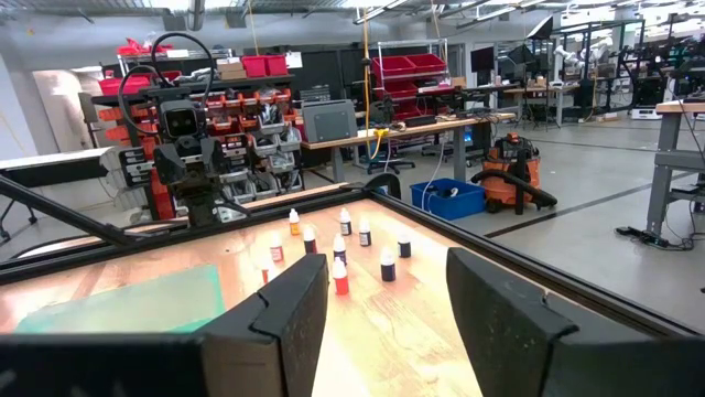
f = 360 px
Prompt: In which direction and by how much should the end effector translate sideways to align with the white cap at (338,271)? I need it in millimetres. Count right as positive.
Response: -31

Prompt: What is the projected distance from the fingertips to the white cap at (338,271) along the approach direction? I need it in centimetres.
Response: 29.5

